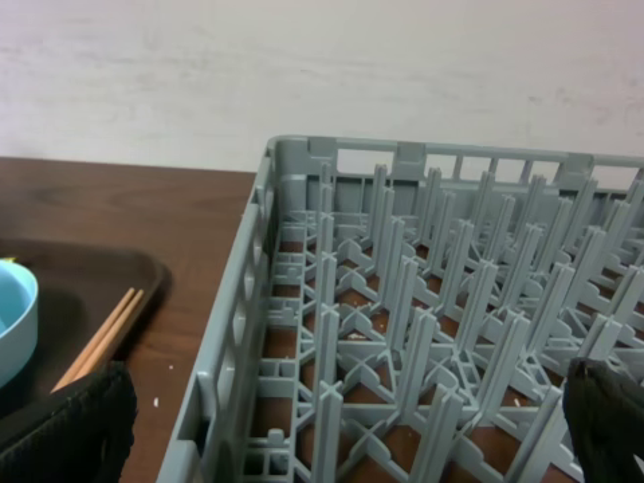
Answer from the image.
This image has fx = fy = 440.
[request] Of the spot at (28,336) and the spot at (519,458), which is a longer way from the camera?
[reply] spot at (28,336)
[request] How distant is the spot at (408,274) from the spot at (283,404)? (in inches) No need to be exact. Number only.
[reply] 5
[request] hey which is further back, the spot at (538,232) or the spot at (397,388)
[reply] spot at (538,232)
